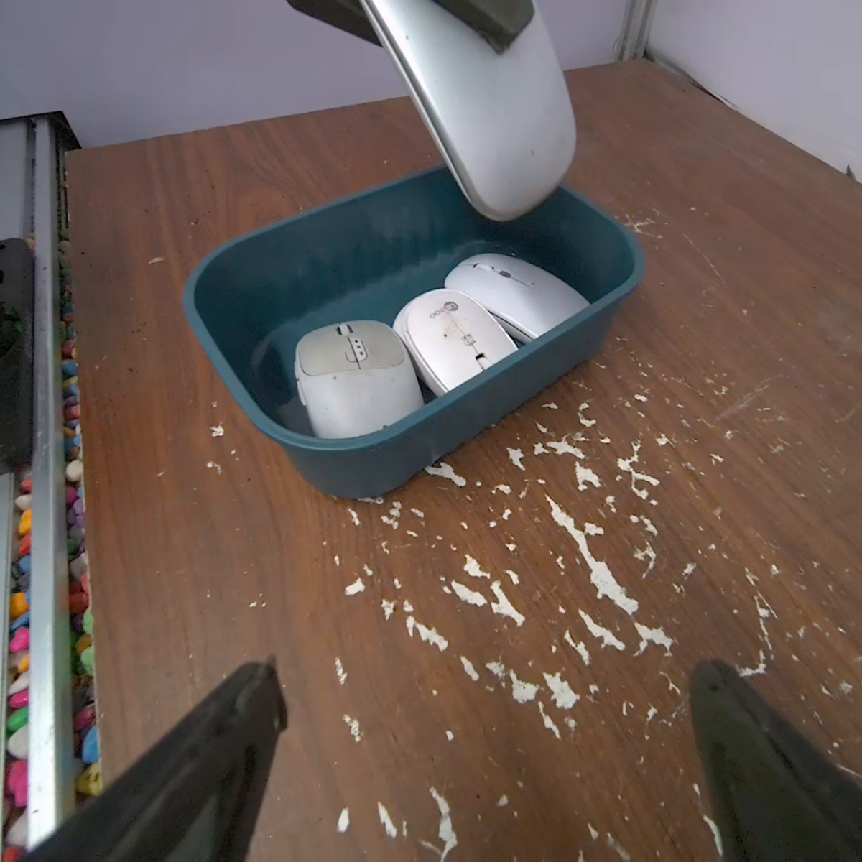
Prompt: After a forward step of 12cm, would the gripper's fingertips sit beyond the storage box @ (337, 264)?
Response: No.

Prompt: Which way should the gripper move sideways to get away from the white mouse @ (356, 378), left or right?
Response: Right.

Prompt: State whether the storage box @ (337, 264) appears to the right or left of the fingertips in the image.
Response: Left.

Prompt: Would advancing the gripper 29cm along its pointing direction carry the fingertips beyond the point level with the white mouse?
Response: Yes.

